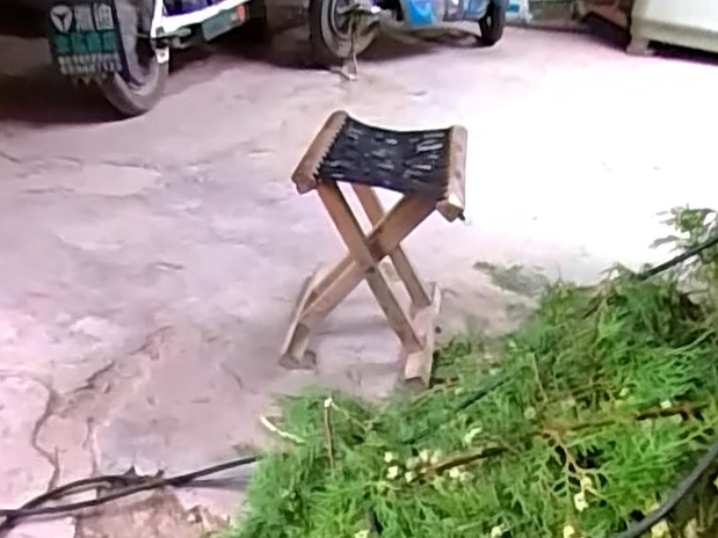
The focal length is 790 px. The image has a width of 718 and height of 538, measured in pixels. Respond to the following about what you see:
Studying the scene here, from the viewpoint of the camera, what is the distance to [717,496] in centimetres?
67.2

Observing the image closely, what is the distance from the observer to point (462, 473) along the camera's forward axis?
84.1cm

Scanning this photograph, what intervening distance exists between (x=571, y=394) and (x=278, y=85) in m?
1.703

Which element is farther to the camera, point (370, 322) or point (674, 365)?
point (370, 322)

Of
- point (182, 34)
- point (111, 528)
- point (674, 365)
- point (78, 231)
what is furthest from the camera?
point (182, 34)

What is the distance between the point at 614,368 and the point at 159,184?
1.152m

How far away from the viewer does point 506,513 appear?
28.67 inches

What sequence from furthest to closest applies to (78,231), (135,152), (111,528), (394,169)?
(135,152)
(78,231)
(394,169)
(111,528)

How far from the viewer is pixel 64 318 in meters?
1.206

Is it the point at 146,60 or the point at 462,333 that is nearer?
the point at 462,333

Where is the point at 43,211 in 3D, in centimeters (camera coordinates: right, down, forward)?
(-59.7, -10.9, 147.9)

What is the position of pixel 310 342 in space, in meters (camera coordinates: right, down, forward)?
(-0.077, 0.116, 1.238)

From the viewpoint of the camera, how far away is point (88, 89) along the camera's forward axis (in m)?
1.954

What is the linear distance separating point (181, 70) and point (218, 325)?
52.07 inches

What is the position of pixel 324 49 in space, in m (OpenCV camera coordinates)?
(-0.127, -0.794, 2.869)

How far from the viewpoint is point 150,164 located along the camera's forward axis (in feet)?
5.837

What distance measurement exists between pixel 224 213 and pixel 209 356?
484 mm

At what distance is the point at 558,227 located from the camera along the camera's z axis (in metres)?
1.792

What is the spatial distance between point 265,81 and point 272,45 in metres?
0.405

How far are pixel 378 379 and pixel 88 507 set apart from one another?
47.8 centimetres

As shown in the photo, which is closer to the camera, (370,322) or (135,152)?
(370,322)

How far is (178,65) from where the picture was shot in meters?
2.334

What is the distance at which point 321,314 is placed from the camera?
1248mm
